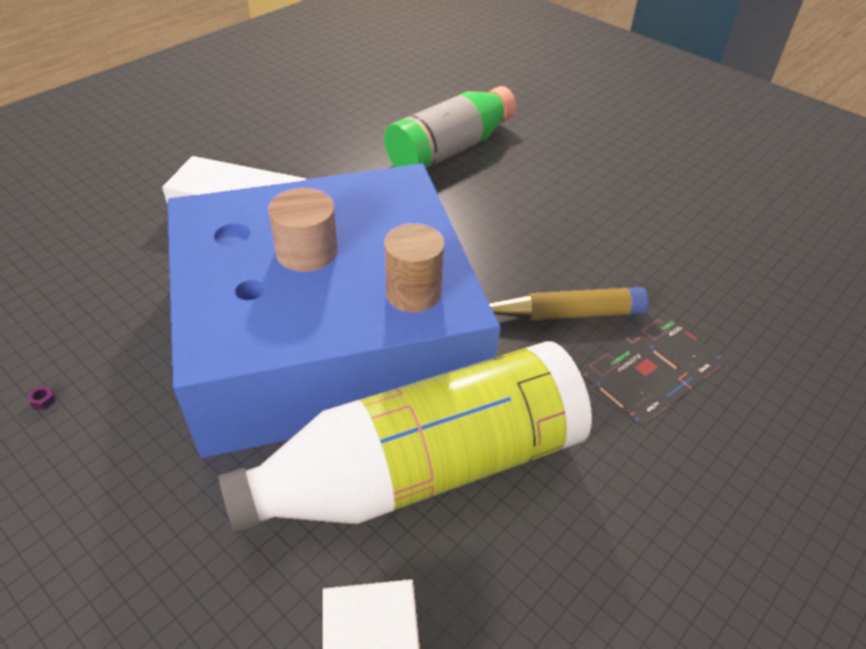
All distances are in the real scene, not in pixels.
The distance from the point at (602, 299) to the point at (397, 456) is 20.5 centimeters.
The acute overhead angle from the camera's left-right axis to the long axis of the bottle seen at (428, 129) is 42 degrees.
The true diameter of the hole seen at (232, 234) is 2.2 centimeters.
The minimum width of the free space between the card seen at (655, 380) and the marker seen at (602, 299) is 0.8 centimeters.
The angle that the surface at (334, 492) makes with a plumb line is 29 degrees.
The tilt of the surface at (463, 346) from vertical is 0 degrees.
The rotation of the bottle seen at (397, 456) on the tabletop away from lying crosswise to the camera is 23 degrees.
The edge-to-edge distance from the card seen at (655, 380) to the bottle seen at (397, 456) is 3.7 centimeters.
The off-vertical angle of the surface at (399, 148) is 0 degrees.
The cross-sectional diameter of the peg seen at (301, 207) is 3.8 centimeters.
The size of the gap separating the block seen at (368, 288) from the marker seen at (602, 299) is 0.5 centimeters.
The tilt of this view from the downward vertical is 44 degrees.
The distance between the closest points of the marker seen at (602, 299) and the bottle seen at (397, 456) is 5.6 centimeters.
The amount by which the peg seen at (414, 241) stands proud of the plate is 3.8 centimeters.
